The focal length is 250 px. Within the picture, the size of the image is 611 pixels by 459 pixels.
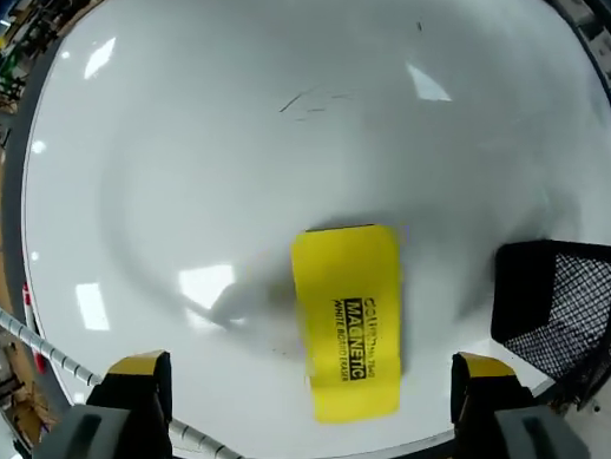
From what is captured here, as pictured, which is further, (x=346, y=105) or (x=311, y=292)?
(x=346, y=105)

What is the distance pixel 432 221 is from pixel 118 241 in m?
0.21

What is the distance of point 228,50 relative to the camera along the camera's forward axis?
13.7 centimetres

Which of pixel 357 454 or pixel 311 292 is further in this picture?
pixel 357 454

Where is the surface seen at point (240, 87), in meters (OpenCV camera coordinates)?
(-0.042, -0.091, 0.137)

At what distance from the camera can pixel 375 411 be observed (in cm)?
10.8

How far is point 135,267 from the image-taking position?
141 mm

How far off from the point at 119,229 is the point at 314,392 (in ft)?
0.55

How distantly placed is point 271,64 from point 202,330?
17.8 cm

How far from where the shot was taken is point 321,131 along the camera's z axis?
135 millimetres

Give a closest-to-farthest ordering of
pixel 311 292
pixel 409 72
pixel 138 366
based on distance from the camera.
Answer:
pixel 138 366 → pixel 311 292 → pixel 409 72

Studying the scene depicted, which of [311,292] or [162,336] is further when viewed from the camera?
[162,336]

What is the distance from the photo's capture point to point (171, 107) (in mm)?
139

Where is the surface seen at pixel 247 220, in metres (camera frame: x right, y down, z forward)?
(-0.033, -0.006, 0.138)

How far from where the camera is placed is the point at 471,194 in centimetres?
13.2

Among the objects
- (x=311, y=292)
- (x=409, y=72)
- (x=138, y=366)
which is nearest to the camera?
(x=138, y=366)

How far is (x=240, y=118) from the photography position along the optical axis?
0.450ft

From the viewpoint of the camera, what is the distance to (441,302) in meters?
0.13

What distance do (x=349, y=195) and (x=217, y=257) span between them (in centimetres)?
8.4

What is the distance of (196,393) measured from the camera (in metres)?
0.14

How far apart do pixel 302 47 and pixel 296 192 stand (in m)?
0.10

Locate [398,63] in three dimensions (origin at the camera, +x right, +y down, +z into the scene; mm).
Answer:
(61, -114, 132)

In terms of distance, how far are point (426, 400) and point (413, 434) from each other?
40mm
